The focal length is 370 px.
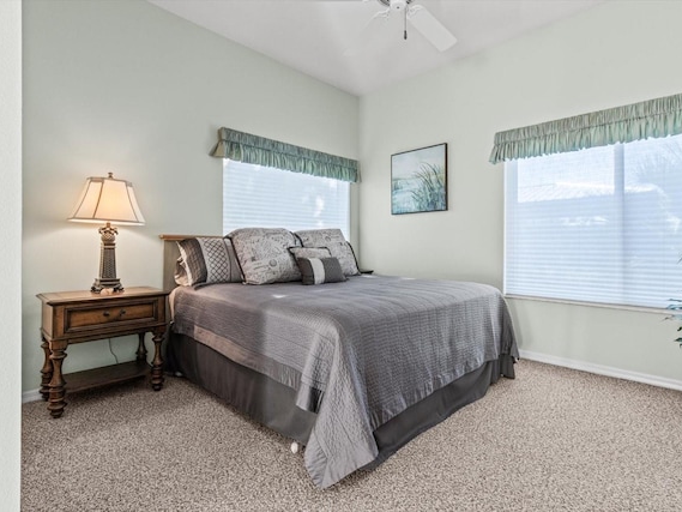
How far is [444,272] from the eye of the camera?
3.82 metres

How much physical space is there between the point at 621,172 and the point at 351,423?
9.24 feet

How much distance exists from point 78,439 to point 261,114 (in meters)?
2.93

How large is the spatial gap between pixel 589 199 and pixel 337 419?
273 centimetres

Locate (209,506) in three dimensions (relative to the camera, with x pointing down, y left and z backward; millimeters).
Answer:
(952, 501, -1395)

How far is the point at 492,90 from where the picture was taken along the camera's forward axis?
3445 millimetres

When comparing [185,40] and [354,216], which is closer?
[185,40]

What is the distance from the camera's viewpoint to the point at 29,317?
7.79ft

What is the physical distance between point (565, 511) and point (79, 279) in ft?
9.93

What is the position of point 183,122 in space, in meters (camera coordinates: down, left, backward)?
(-1.10, 1.30, -3.04)

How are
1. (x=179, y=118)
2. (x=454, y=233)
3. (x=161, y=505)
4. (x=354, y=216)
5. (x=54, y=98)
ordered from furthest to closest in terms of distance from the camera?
(x=354, y=216) → (x=454, y=233) → (x=179, y=118) → (x=54, y=98) → (x=161, y=505)

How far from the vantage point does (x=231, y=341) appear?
7.07ft

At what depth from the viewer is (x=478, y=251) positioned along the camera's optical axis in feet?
11.7

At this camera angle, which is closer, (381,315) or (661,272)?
(381,315)

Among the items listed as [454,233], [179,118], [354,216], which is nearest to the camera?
[179,118]

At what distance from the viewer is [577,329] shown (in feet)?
9.90

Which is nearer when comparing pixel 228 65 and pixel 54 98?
pixel 54 98

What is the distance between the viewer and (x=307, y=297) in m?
2.10

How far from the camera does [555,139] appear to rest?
9.93 ft

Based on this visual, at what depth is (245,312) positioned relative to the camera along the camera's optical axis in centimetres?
208

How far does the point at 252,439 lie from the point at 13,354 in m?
1.55

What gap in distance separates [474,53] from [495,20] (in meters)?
0.51

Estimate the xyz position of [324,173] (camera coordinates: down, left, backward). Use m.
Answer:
(-0.92, 0.19, -4.11)
